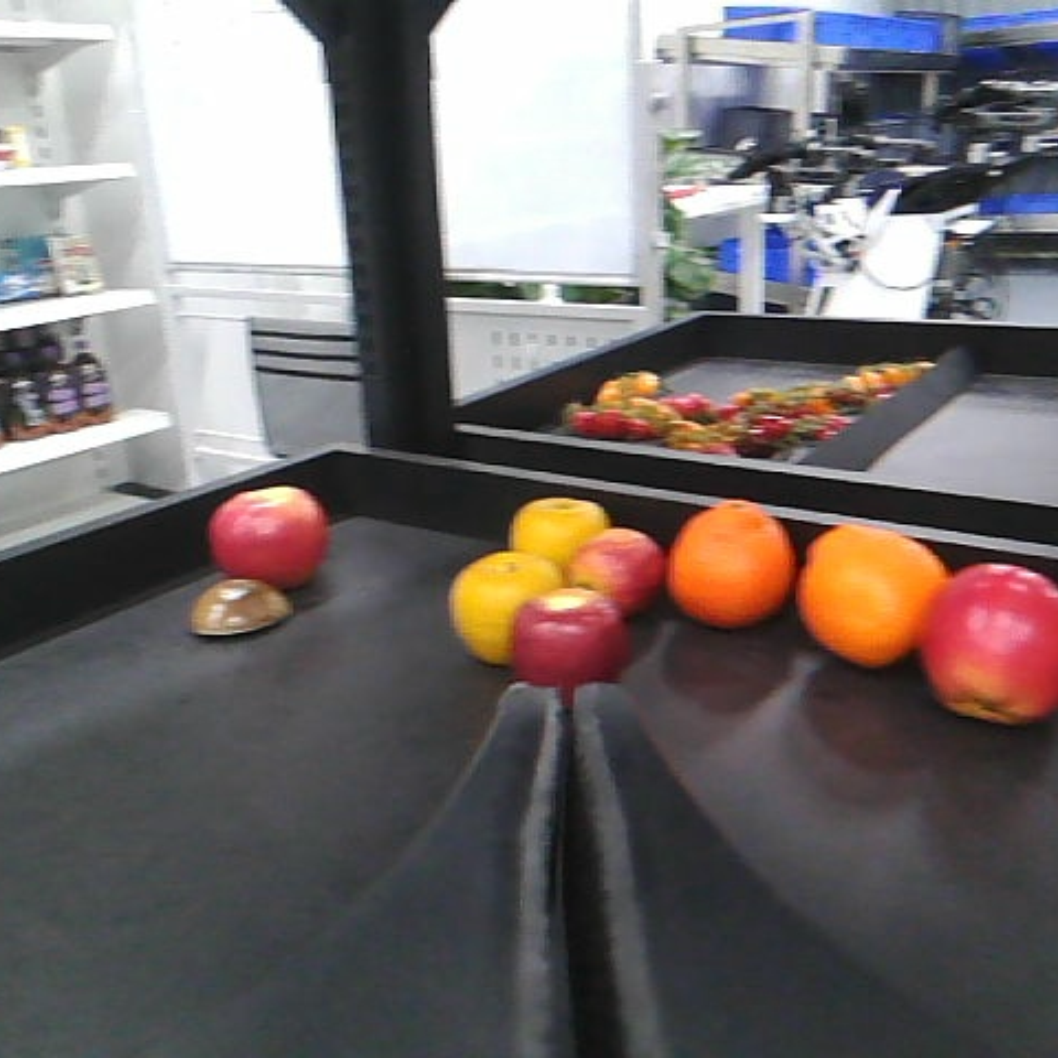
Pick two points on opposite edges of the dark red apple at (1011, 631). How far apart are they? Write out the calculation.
Real size ≈ 9.2 cm
Endpoints: (985, 720), (1029, 572)
Size in the image = sqrt((1029 - 985)^2 + (720 - 572)^2) = 154 px
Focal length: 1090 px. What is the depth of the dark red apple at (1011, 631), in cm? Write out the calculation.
Distance = focal length * real size / size in the image = 1090 * 9.2 / 154 = 65.1 cm
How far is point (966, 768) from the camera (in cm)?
62.7
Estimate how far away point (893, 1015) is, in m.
0.064
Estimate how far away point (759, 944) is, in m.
0.071
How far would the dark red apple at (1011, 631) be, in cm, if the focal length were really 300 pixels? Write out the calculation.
Distance = focal length * real size / size in the image = 300 * 9.2 / 154 = 17.9 cm
